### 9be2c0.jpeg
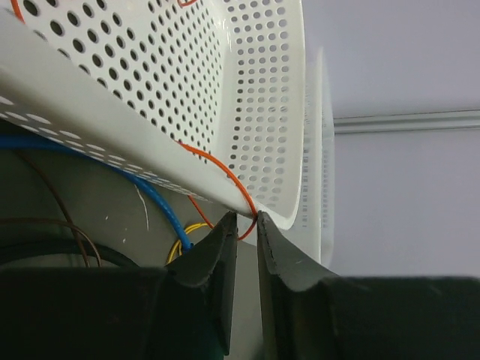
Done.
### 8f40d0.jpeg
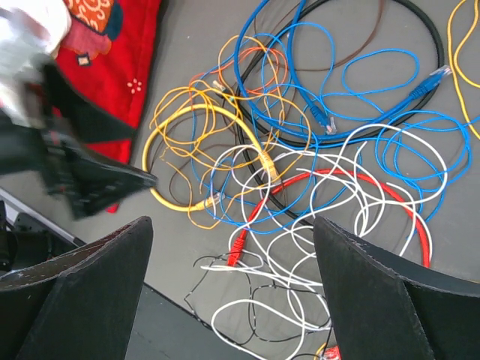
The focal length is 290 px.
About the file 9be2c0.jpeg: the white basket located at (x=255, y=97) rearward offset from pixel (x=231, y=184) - 0.20 meters
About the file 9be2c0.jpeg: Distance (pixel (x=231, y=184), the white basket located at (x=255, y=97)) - 0.22 meters
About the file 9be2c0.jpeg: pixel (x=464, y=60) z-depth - 0.41 meters
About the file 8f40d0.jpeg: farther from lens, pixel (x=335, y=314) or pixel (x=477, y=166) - Pixel (x=477, y=166)
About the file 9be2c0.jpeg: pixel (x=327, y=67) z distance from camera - 0.44 meters
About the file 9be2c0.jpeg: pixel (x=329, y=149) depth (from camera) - 0.62 meters
